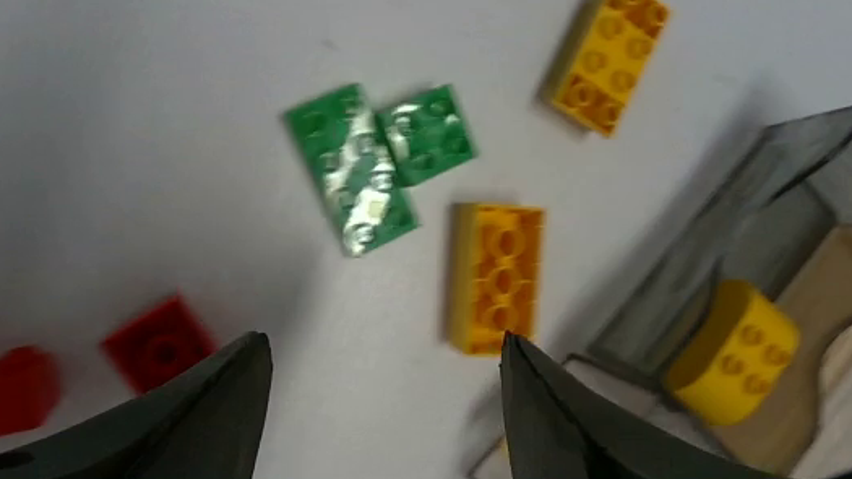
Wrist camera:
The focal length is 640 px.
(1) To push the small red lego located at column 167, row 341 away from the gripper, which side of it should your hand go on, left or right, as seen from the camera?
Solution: right
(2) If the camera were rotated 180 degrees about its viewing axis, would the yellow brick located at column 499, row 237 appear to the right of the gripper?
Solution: no
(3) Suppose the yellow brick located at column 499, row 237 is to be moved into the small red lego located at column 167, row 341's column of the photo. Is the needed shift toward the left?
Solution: yes
